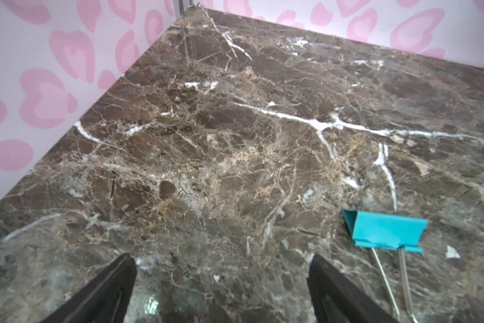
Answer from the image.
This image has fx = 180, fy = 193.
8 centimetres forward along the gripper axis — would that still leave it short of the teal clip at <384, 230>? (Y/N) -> N
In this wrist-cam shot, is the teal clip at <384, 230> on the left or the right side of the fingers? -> right
